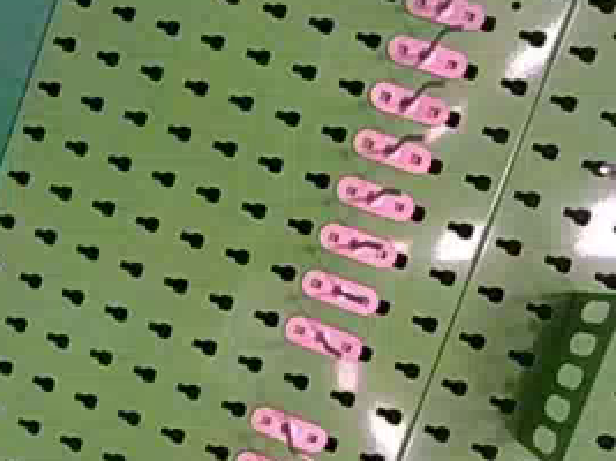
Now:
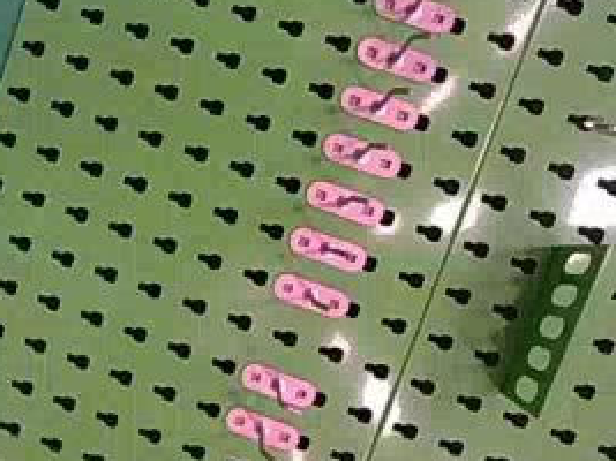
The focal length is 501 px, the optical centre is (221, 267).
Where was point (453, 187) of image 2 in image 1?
[467, 231]
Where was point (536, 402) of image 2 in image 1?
[555, 454]
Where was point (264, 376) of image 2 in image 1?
[274, 420]
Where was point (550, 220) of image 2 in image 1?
[566, 265]
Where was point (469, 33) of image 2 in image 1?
[481, 79]
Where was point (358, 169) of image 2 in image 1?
[371, 212]
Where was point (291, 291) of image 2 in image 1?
[303, 334]
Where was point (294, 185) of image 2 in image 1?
[306, 227]
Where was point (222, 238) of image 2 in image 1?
[233, 279]
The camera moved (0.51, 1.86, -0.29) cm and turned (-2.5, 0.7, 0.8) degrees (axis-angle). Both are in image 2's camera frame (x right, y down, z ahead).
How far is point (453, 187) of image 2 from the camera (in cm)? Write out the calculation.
In image 1: (467, 231)
Lens distortion: small
Corrected for the turn = (467, 231) rotated by (2.5, -0.7, -0.8) degrees = (460, 206)
Parallax in y = 206 − 187 = 19 px
Pixels from centre = 206 − 267 = -61 px
Depth = (focal length × move down − pixels from centre × move ahead) / parallax = (501 × 1.86 − (-61) × (-0.29)) / 19 = (931.86 − 17.69) / 19 = 914.17 / 19 = 48.1 cm
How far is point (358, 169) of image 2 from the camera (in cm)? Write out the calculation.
In image 1: (371, 212)
Lens distortion: small
Corrected for the turn = (371, 212) rotated by (2.5, -0.7, -0.8) degrees = (364, 188)
Parallax in y = 188 − 169 = 19 px
Pixels from centre = 188 − 267 = -79 px
Depth = (focal length × move down − pixels from centre × move ahead) / parallax = (501 × 1.86 − (-79) × (-0.29)) / 19 = (931.86 − 22.91) / 19 = 908.95 / 19 = 47.8 cm
